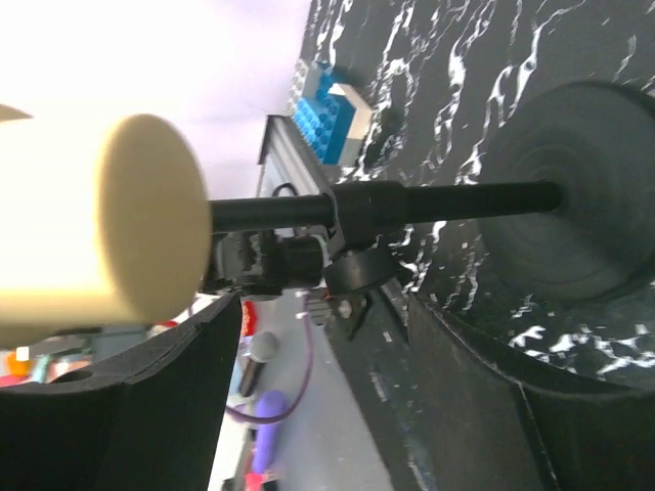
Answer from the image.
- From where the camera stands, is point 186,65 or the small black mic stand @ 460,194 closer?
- The small black mic stand @ 460,194
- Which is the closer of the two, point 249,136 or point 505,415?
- Point 505,415
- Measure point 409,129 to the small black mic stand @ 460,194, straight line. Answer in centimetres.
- 18.8 cm
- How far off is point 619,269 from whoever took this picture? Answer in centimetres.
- 18.9 cm
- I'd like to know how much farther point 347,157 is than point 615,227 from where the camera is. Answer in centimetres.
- 23.1 cm
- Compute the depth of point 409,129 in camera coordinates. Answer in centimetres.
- 34.5 cm
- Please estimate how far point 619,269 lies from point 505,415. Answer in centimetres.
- 16.5 cm
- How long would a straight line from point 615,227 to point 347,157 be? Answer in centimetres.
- 27.4 cm
